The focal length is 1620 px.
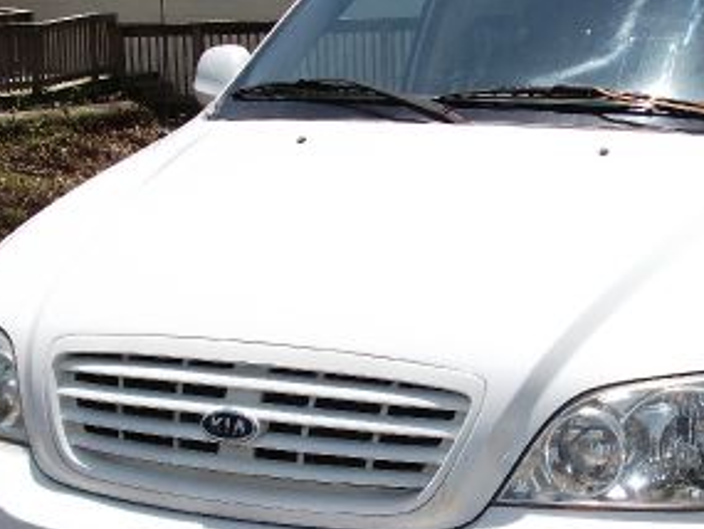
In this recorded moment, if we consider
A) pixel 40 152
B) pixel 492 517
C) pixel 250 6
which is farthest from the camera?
pixel 250 6

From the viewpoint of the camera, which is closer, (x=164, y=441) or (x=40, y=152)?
(x=164, y=441)

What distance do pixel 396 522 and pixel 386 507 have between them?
0.03 metres

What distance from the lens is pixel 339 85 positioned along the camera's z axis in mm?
3898

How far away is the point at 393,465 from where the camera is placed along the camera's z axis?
8.51 ft

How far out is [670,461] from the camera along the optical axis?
2.54 metres

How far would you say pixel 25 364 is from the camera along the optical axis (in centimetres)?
294

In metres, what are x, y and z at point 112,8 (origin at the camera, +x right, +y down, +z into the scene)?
(-3.28, -3.51, 22.85)

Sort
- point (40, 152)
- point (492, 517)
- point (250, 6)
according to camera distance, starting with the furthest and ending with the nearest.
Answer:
point (250, 6)
point (40, 152)
point (492, 517)

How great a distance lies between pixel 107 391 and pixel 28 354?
8.1 inches

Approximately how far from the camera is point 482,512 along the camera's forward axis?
2544mm

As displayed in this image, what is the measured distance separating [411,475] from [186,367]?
452 millimetres

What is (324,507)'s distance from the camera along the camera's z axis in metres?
2.62

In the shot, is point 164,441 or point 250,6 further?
point 250,6

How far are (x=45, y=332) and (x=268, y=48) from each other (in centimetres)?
152

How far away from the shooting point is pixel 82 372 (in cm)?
287

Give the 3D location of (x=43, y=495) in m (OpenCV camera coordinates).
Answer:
(-0.53, 0.40, 2.82)

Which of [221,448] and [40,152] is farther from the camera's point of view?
[40,152]

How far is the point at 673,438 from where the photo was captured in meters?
2.54

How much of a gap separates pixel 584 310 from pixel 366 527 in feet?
1.68

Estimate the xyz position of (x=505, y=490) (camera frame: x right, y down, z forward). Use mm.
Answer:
(243, 359, 2547)

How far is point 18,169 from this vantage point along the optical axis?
407 inches

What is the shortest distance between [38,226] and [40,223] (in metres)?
0.01
